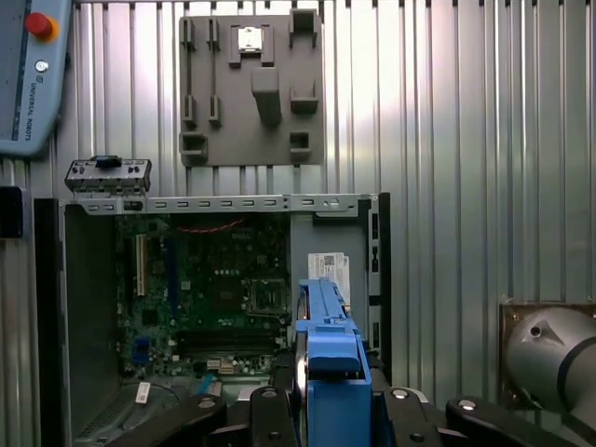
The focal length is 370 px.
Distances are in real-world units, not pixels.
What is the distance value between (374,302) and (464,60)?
1.324ft

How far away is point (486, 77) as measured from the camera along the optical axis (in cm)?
54.5

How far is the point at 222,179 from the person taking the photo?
54.1 centimetres

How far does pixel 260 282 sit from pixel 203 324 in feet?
0.333

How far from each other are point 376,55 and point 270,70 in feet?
0.732

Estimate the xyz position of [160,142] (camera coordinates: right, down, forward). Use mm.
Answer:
(-202, -127, 541)

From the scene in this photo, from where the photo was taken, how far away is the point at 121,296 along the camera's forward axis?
52.5 cm

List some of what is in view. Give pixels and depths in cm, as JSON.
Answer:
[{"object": "disk", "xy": [331, 349], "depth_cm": 12.4}]

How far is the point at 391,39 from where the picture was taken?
1.780ft

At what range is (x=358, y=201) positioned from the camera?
0.375 m

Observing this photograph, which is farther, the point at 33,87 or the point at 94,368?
the point at 33,87

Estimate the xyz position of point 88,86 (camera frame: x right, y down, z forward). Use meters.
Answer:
(-0.308, -0.209, 0.538)

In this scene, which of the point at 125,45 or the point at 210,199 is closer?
the point at 210,199

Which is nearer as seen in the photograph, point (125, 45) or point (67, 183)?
point (67, 183)

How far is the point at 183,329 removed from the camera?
526 millimetres

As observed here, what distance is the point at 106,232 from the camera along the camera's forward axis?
0.496 metres

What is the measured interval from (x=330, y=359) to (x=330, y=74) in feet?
1.645

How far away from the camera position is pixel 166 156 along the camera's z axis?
1.776 ft
